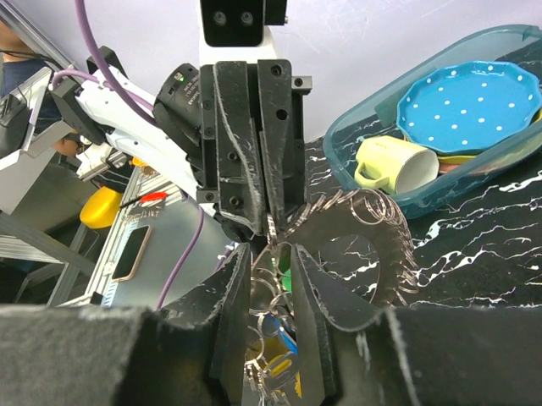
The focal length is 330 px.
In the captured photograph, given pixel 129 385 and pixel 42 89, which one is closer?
pixel 129 385

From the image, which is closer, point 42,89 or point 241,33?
point 241,33

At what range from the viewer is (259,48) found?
236 millimetres

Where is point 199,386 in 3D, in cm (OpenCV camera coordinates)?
(-1.4, 3.5, 6.3)

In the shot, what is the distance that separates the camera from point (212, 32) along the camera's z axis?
0.222m

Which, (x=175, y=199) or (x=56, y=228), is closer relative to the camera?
(x=175, y=199)

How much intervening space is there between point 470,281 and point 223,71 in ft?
1.243

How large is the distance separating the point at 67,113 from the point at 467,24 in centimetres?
70.1

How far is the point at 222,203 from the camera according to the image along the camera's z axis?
0.223 metres

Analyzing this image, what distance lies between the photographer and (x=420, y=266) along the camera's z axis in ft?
1.462

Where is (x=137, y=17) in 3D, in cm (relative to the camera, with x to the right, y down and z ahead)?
(-26.6, -36.8, 63.8)

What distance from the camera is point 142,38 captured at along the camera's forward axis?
66.5 cm

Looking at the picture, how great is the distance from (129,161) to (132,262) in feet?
2.243

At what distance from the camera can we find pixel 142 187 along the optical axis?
40.84 inches

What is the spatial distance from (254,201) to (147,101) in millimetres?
301

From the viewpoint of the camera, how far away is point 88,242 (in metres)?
2.617

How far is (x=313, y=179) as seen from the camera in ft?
2.175

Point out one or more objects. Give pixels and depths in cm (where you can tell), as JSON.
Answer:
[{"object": "yellow mug", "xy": [393, 165], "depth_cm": 47.2}, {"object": "keys", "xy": [284, 335]}, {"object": "keyring", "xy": [385, 254]}]
